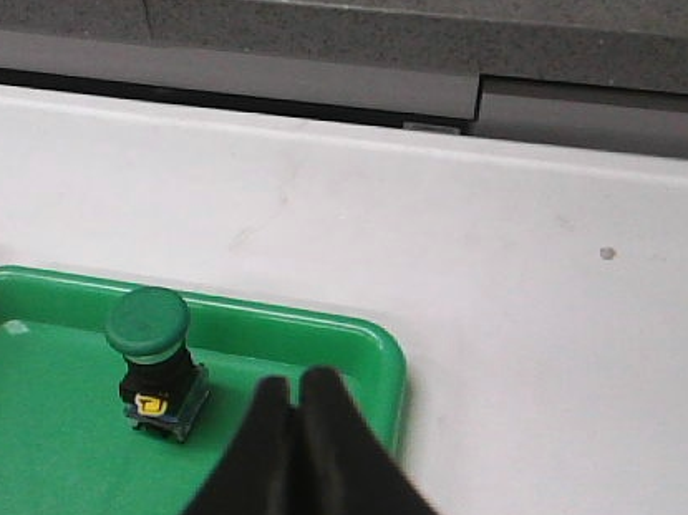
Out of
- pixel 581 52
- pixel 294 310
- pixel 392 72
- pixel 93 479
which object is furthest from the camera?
pixel 392 72

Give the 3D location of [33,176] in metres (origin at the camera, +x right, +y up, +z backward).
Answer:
(-0.212, 0.055, -0.546)

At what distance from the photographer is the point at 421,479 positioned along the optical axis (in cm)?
40.1

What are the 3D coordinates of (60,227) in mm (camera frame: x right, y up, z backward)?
(-181, 19, -513)

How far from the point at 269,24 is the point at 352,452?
467 mm

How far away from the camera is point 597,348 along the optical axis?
0.452m

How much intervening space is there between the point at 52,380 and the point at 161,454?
0.078 metres

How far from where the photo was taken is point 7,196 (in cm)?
53.2

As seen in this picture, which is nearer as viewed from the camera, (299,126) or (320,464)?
(320,464)

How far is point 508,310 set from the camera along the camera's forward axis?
469 millimetres

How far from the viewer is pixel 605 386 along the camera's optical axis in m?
0.437

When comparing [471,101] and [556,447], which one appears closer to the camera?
[556,447]

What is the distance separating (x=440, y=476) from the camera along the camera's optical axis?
40.2cm

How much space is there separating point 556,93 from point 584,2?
0.203 feet

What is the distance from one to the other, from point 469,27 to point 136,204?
0.239 metres

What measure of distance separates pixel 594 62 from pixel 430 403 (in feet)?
0.758

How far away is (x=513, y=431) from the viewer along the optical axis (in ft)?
1.373

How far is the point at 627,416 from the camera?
426mm

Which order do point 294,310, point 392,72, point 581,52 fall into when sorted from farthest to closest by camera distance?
point 392,72
point 581,52
point 294,310

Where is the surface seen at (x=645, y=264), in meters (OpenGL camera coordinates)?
(0.175, -0.003, -0.491)

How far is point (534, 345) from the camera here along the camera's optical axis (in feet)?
1.488

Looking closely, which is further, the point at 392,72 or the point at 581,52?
the point at 392,72

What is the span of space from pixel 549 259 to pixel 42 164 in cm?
34.2
